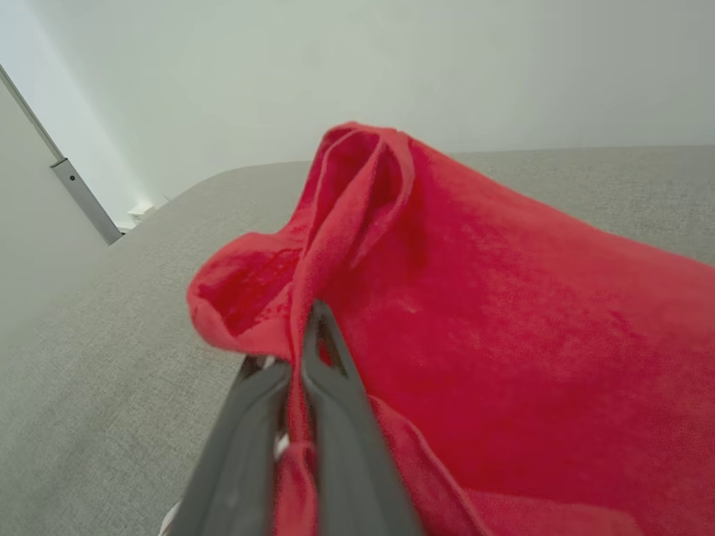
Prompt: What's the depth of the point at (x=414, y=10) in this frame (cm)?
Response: It's about 51.1 cm away.

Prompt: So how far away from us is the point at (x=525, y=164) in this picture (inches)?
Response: Somewhere near 13.4 in.

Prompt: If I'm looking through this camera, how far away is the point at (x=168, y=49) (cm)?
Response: The depth is 73.4 cm.

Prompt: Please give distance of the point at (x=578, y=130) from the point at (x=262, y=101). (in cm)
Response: Roughly 45.7 cm in a straight line.

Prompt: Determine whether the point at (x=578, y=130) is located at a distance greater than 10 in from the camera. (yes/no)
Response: yes

